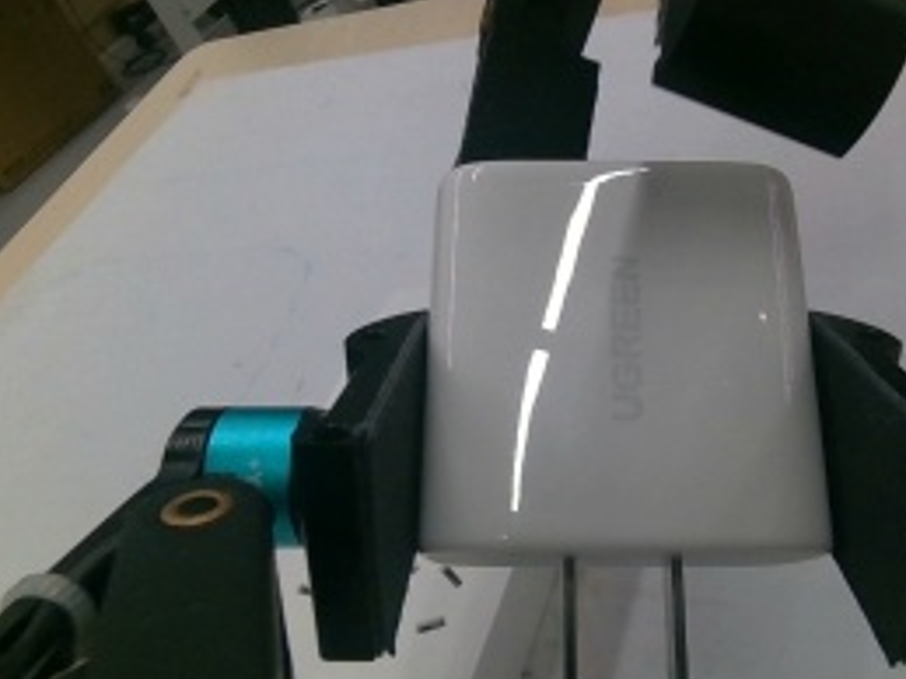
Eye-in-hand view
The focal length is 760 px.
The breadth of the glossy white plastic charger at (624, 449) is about 42 mm.
